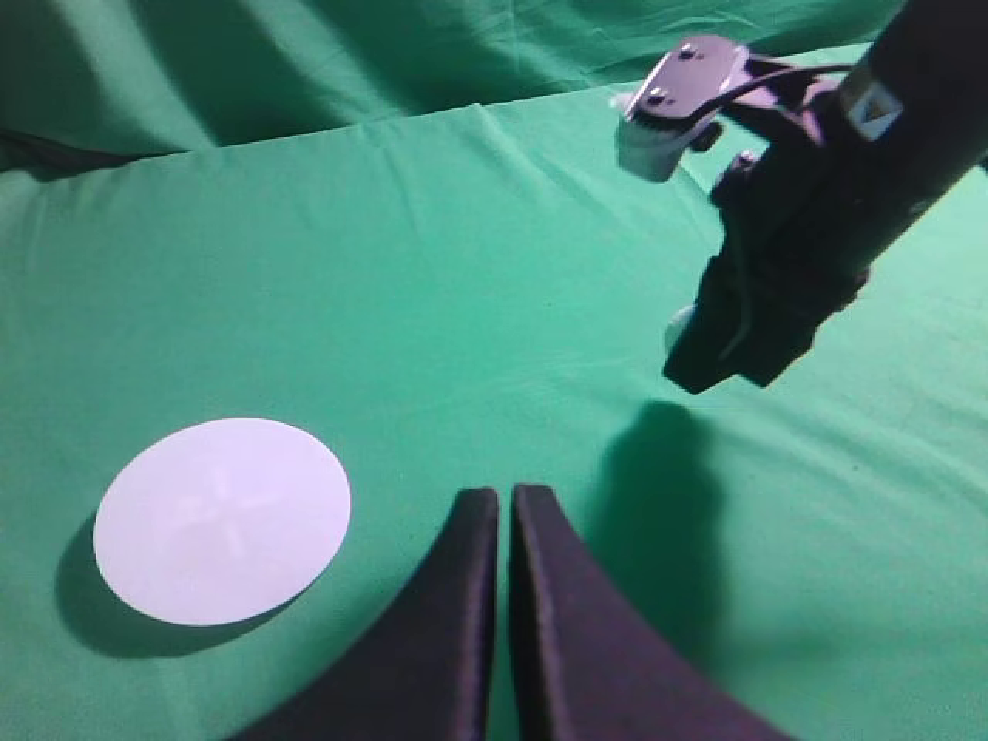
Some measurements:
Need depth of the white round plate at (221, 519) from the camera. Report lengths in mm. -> Roughly 372 millimetres from the viewpoint.
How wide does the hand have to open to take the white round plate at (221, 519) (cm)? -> About 11.8 centimetres across.
